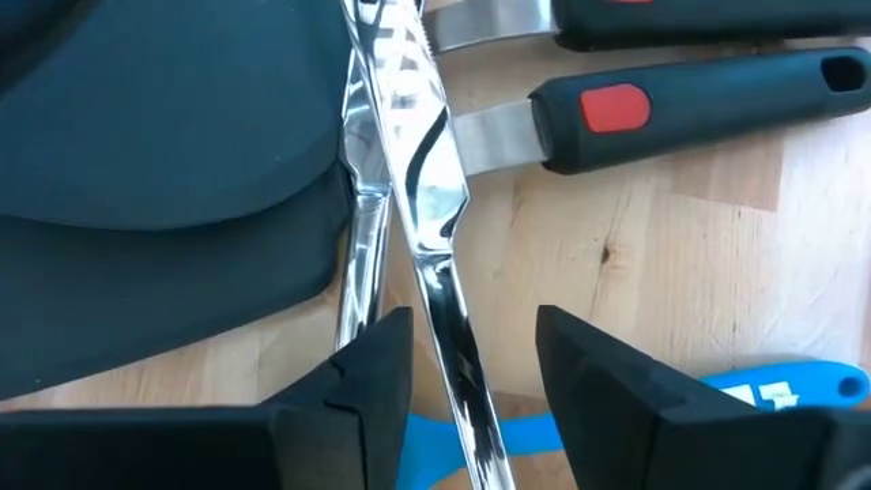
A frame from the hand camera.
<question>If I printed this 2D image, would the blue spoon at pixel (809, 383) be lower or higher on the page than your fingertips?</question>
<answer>Lower</answer>
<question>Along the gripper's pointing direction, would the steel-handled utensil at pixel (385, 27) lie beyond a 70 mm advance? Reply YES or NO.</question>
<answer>NO</answer>
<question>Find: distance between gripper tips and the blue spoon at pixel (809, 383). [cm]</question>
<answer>11.1 cm</answer>
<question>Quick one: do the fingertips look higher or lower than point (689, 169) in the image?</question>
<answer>Lower</answer>
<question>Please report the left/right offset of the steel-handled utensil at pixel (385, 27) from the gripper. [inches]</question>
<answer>Left: 1.0 in</answer>
